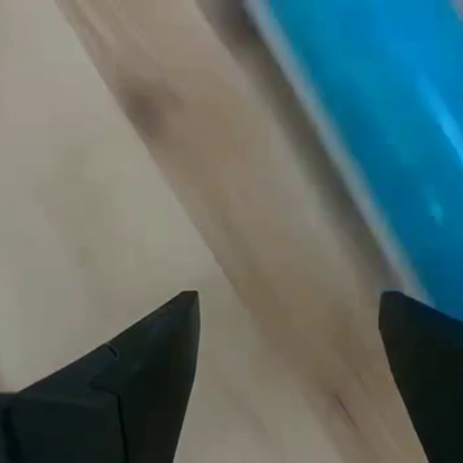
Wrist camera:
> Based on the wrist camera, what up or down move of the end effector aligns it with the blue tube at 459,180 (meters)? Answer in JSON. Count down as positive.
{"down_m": -0.033}
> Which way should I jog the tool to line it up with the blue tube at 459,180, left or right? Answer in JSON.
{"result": "right"}
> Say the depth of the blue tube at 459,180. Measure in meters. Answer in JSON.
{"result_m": 0.095}
